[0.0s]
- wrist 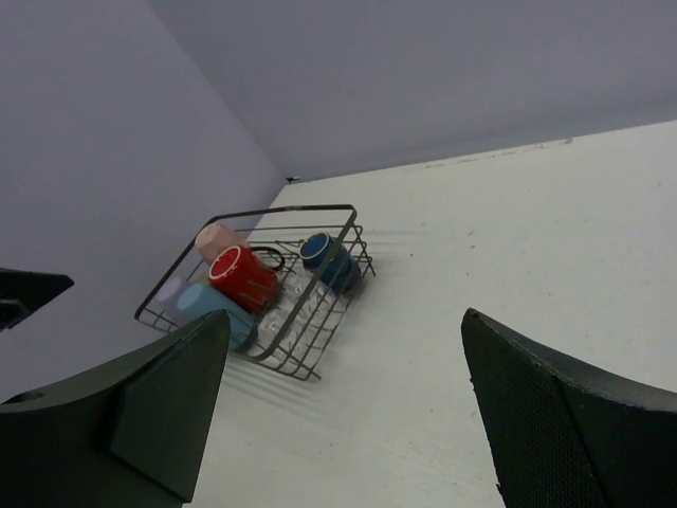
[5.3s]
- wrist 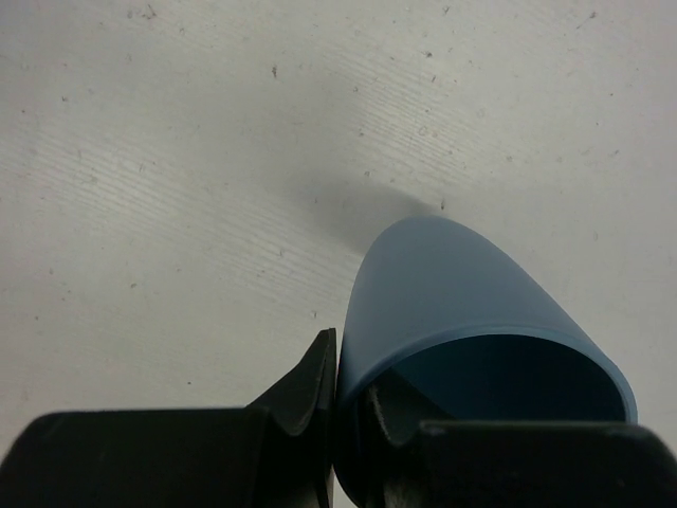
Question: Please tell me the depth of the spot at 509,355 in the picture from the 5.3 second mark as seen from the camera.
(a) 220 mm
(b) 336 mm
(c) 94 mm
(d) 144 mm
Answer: d

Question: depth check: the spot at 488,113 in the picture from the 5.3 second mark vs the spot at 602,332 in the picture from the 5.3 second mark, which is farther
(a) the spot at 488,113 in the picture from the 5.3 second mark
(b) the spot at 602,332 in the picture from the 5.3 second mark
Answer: b

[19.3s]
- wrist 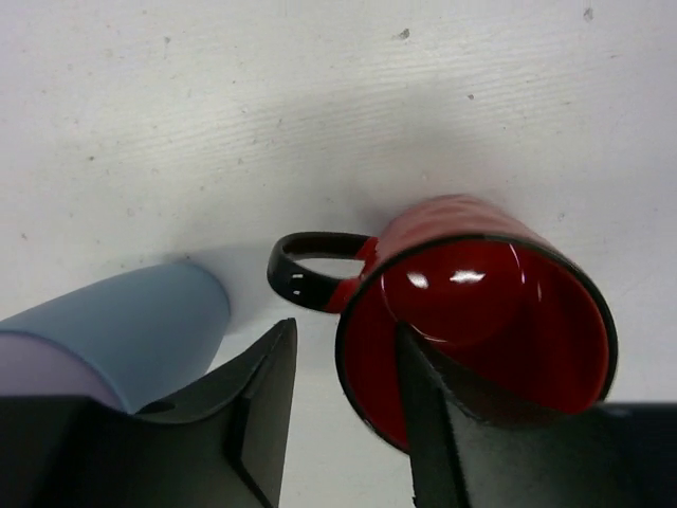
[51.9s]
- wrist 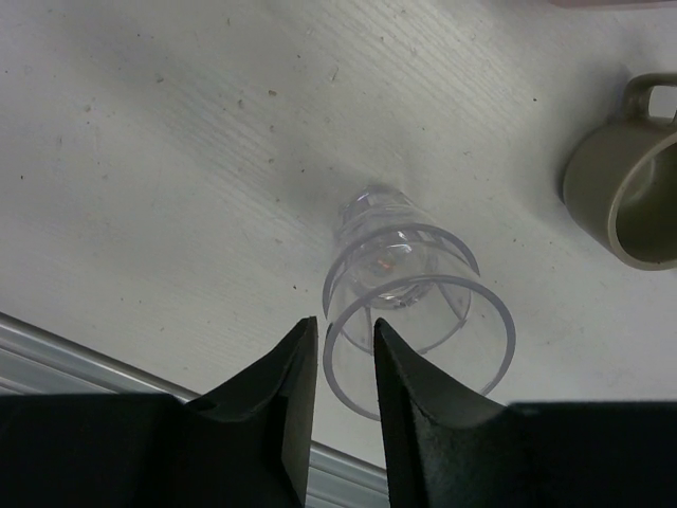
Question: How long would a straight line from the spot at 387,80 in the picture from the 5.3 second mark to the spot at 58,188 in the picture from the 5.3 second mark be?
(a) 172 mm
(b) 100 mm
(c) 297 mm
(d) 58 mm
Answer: a

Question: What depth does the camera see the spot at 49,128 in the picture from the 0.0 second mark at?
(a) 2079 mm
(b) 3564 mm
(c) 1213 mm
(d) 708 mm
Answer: d

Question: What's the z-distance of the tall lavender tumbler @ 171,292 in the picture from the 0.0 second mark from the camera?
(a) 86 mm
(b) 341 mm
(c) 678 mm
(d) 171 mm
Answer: c

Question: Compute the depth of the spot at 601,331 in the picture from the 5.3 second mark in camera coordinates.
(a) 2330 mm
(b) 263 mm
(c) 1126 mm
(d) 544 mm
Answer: b

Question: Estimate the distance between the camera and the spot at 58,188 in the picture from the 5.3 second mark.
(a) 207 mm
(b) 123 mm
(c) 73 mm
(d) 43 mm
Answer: a

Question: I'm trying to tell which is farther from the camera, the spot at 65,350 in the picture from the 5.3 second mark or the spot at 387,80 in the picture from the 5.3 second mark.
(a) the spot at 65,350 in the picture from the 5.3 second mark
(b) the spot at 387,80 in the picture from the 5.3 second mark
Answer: a

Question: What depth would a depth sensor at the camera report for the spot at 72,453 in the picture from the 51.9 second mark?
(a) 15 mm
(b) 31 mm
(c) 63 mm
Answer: b

